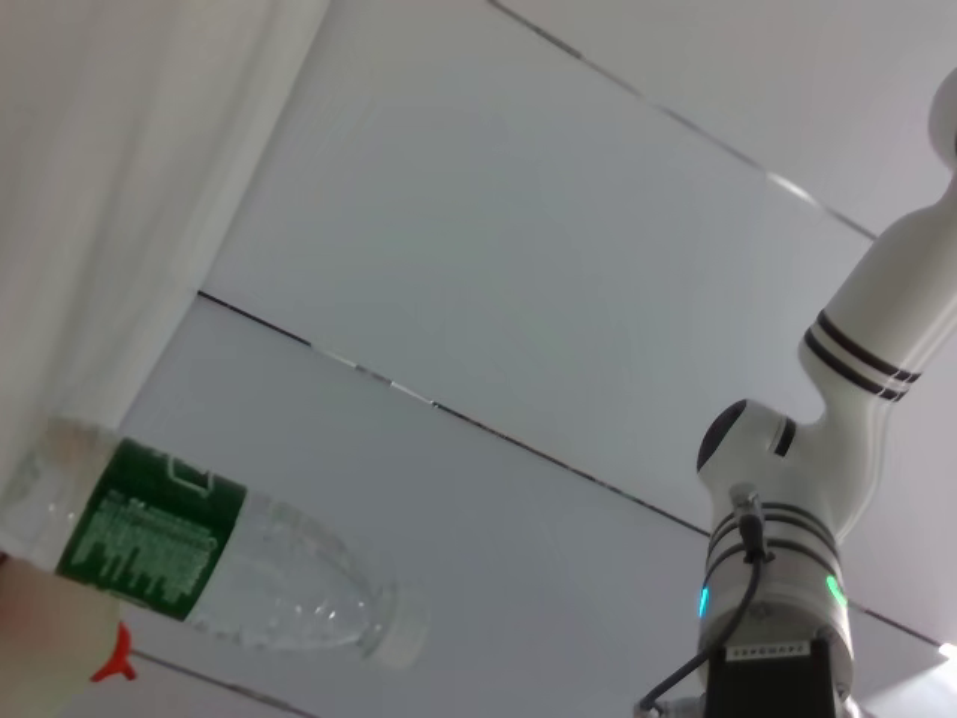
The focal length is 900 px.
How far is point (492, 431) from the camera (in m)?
1.037
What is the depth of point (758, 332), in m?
0.950
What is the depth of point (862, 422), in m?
0.499
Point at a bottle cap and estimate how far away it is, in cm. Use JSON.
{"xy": [397, 651], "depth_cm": 39.4}
